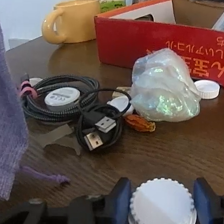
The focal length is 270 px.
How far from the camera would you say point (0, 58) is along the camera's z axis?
169 mm

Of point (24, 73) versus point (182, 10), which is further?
point (182, 10)

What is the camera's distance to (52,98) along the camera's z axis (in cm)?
29.8

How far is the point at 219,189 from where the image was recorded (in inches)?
6.78

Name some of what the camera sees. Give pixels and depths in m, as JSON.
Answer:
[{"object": "yellow mug", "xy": [71, 21], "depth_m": 0.493}, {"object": "white ribbed cap", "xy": [161, 215], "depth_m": 0.116}, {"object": "crumpled iridescent plastic wrap", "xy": [167, 92], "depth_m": 0.216}]

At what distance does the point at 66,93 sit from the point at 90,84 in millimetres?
30

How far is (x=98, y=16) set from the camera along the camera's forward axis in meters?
0.368

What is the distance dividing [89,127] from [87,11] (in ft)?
1.107

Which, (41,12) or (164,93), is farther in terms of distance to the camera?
(41,12)

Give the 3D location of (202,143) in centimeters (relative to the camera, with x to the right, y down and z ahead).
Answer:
(7.6, 2.7, 21.6)

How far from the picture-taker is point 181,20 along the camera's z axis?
0.516m

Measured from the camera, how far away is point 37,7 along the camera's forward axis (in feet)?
3.598

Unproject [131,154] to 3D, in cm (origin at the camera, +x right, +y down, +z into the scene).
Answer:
(1.5, 3.5, 21.8)

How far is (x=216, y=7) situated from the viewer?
455mm

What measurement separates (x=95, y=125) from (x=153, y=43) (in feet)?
0.506

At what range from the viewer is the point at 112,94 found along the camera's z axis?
31.2 cm

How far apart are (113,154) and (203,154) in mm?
74

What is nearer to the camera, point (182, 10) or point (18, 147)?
point (18, 147)
